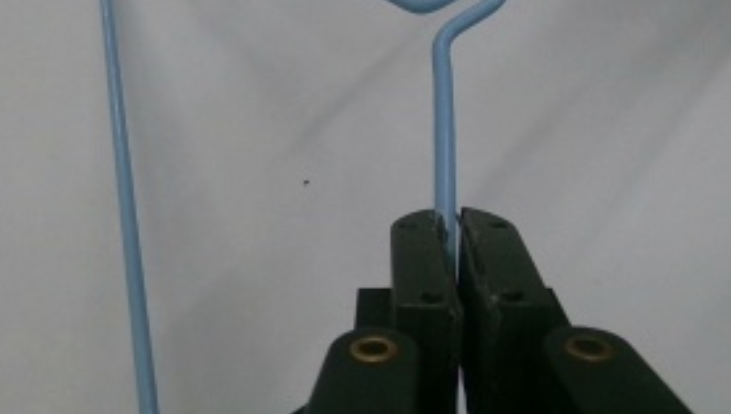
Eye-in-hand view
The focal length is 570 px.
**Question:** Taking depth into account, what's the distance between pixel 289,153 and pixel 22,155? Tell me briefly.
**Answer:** Straight-line distance, pixel 289,153 to pixel 22,155: 0.095 meters.

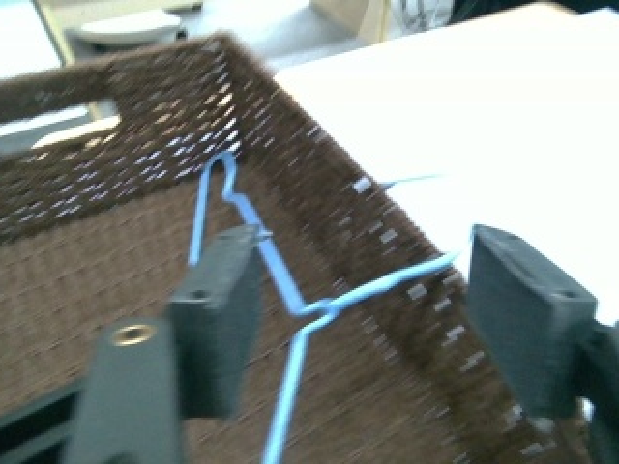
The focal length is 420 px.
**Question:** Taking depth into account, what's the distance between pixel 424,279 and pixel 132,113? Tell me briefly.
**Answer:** Straight-line distance, pixel 424,279 to pixel 132,113: 0.243 meters.

